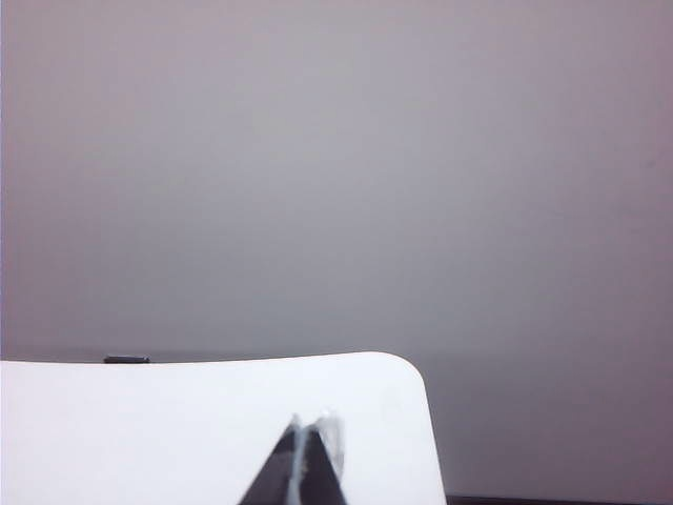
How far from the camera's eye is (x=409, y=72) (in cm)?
67.0

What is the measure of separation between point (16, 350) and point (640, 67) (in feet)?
3.809

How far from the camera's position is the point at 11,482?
372 mm

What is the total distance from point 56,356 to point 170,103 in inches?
22.17

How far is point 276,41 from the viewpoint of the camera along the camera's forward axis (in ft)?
2.164

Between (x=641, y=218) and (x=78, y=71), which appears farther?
(x=641, y=218)

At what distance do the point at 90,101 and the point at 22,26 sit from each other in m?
0.127

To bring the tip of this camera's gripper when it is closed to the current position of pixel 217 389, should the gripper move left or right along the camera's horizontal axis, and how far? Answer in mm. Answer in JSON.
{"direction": "left", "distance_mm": 114}

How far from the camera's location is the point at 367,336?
881mm

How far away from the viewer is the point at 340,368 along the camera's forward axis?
50.1 centimetres

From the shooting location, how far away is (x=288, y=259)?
813 millimetres

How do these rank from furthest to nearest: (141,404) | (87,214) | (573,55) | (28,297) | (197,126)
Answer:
(28,297), (87,214), (197,126), (573,55), (141,404)

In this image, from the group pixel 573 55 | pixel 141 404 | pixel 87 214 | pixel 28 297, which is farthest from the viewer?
pixel 28 297

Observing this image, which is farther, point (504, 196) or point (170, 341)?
point (170, 341)

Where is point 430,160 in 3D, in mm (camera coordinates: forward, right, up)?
(726, 134, 137)

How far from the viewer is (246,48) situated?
66.5cm

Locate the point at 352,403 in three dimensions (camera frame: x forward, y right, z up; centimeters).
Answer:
(45.7, 1.0, -14.6)

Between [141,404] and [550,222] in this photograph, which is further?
[550,222]

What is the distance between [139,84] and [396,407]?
22.50 inches

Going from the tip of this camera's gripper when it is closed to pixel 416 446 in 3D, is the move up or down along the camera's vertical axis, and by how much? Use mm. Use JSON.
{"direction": "down", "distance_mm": 131}

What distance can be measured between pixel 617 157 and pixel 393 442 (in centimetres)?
56.1

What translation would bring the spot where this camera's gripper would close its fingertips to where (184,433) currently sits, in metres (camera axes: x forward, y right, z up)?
(0.325, -0.129, -0.123)

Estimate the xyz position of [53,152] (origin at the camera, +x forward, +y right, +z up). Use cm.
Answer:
(74.3, -44.7, 15.3)

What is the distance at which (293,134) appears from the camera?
0.717 metres

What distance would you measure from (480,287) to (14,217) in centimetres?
79.2

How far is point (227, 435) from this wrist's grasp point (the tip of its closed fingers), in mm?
359

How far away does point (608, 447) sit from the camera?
0.997 meters
